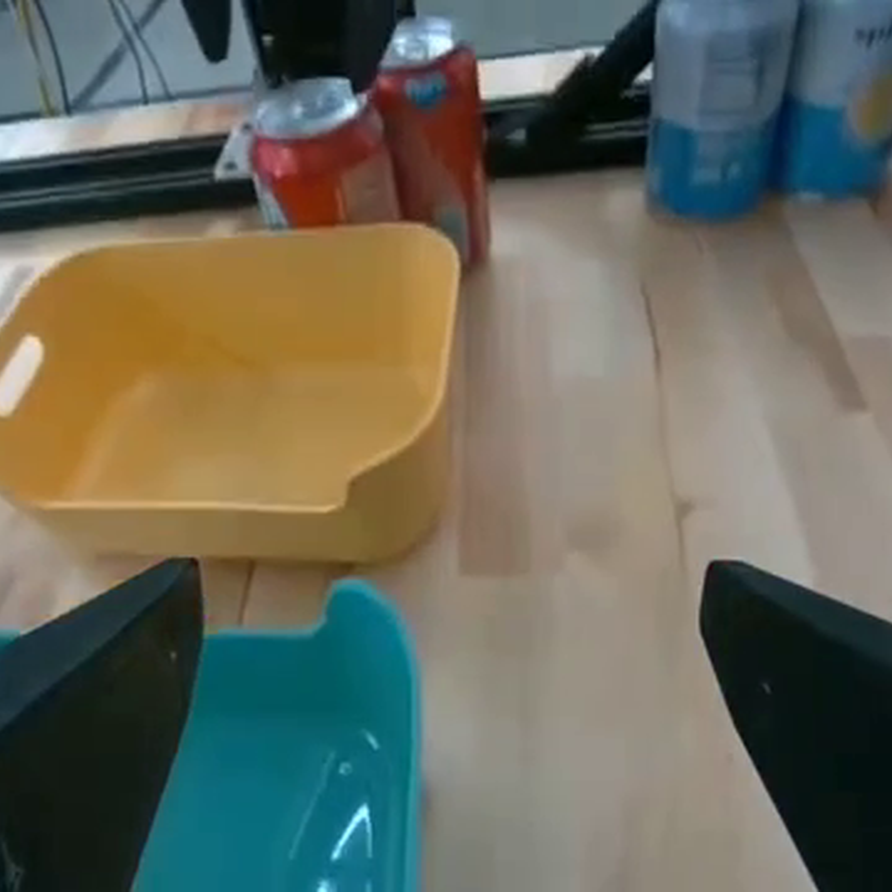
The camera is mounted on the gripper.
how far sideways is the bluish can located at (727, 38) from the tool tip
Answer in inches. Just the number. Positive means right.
6.2

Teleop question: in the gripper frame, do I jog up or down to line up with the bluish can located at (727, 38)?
up

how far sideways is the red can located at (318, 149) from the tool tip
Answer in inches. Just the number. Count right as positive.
-1.6

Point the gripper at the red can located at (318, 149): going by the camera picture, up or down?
up

